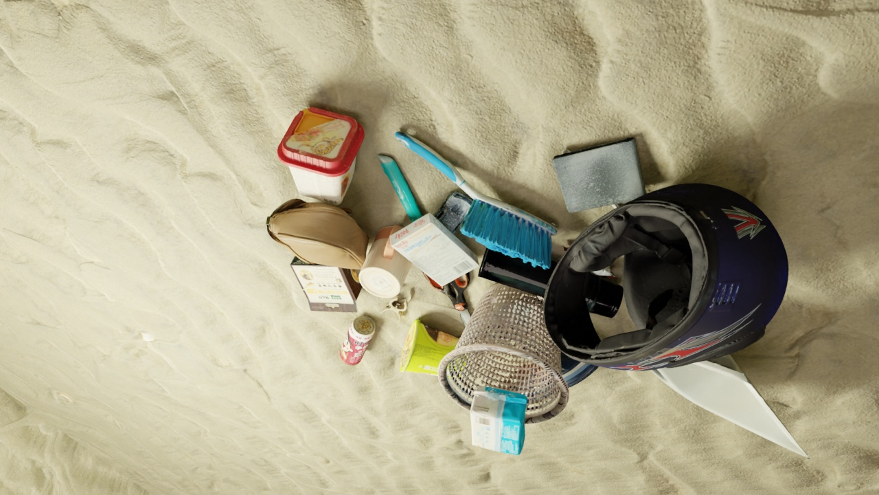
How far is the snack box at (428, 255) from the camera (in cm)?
109.1
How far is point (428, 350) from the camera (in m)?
1.25
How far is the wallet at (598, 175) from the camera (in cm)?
93.4
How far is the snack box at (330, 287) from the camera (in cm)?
126.4
